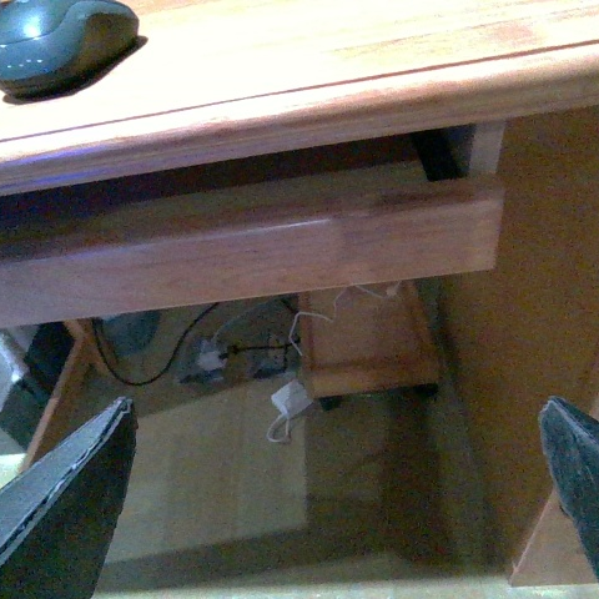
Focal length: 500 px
**Question:** Report the distance the mouse lies ahead of the fingertips along the gripper's heading. Give it in centimetres.
**Answer:** 19.2 cm

**Question:** For alignment with the mouse, is a rightward move of the end effector required? (yes/no)
**Answer:** no

**Question:** How much higher or lower than the tool line is the mouse, as seen by the wrist camera? Give it in centimetres.
**Answer:** up by 5.9 cm

